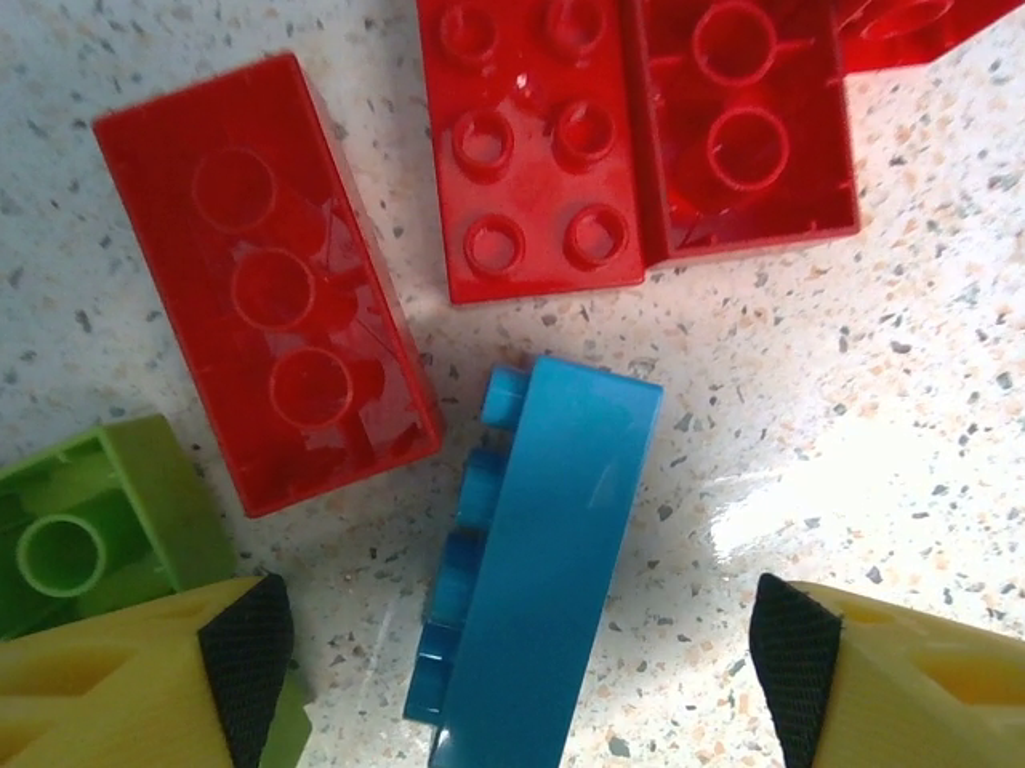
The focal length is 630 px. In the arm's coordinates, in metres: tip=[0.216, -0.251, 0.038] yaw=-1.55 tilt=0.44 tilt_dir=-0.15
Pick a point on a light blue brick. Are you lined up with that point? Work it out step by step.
Light blue brick: at (546, 544)
Spot straight below the gripper: (520, 611)
Offset right in the picture ~ 0.003 m
Offset up in the picture ~ 0.011 m
Picture right, in the arm's axes = (cos(yaw), sin(yaw)) = (cos(-1.55), sin(-1.55)) = (0.021, -1.000)
Picture up, in the arm's axes = (-sin(yaw), cos(yaw)) = (1.000, 0.021)
Move = offset right * picture right + offset up * picture up = 0.003 * (0.021, -1.000) + 0.011 * (1.000, 0.021) = (0.011, -0.003) m
Target = tip + move = (0.216, -0.251) + (0.011, -0.003) = (0.227, -0.254) m
Length of the move = sqrt(0.011**2 + (-0.003)**2) = 0.011 m
Lined up (within 0.02 m)? 0.011 < 0.02, so yes
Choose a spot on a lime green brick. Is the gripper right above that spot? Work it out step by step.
Lime green brick: at (96, 538)
Spot straight below the gripper: (520, 611)
Offset right in the picture ~ -0.065 m
Offset up in the picture ~ 0.010 m
Picture right, in the arm's axes = (cos(yaw), sin(yaw)) = (cos(-1.55), sin(-1.55)) = (0.021, -1.000)
Picture up, in the arm's axes = (-sin(yaw), cos(yaw)) = (1.000, 0.021)
Move = offset right * picture right + offset up * picture up = -0.065 * (0.021, -1.000) + 0.010 * (1.000, 0.021) = (0.009, 0.065) m
Target = tip + move = (0.216, -0.251) + (0.009, 0.065) = (0.225, -0.186) m
Length of the move = sqrt(0.009**2 + 0.065**2) = 0.066 m
Lined up (within 0.02 m)? 0.066 >= 0.02, so no
